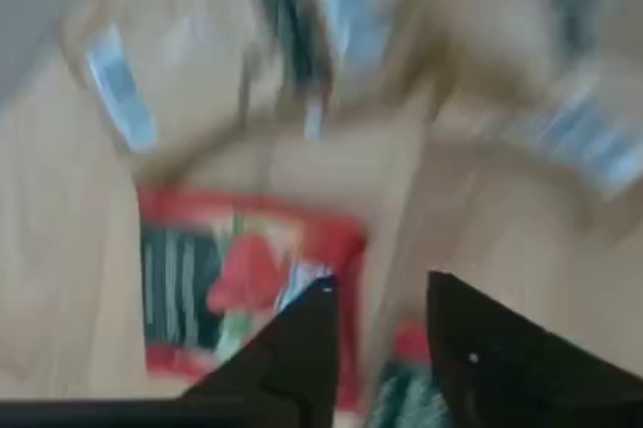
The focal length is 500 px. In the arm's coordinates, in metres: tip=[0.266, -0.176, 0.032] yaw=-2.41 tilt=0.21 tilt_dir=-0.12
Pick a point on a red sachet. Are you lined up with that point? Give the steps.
Red sachet: pixel (235, 279)
Spot straight below the gripper: (385, 239)
Gap right in the image ≈ -0.047 m
Gap up in the image ≈ -0.015 m
Image right, in the arm's axes = (cos(yaw), sin(yaw)) = (cos(-2.41), sin(-2.41)) = (-0.744, -0.668)
Image up, in the arm's axes = (-sin(yaw), cos(yaw)) = (0.668, -0.744)
Move = gap right × image right + gap up × image up = -0.047 × (-0.744, -0.668) + (-0.015) × (0.668, -0.744) = (0.025, 0.043) m
Target = tip + move = (0.266, -0.176) + (0.025, 0.043) = (0.291, -0.133) m
Length of the move = √(0.025² + 0.043²) = 0.050 m
Lined up (within 0.02 m)? 0.050 ≥ 0.02, so no
